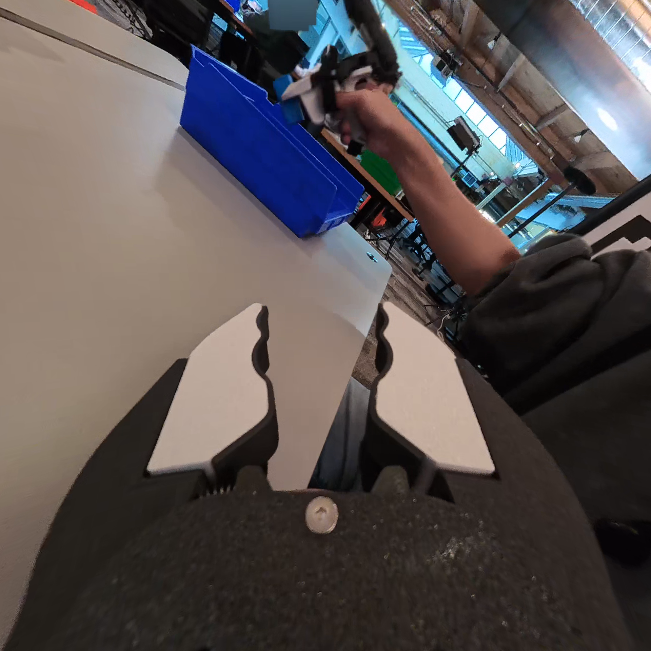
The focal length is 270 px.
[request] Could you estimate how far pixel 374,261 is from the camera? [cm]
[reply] 65.5cm.
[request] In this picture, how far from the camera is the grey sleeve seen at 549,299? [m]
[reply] 0.345m.
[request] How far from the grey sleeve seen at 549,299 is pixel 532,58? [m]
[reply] 4.397m.
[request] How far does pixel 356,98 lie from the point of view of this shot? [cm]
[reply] 41.1cm.
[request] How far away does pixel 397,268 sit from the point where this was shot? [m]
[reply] 3.645m.
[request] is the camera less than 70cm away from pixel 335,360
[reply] Yes.
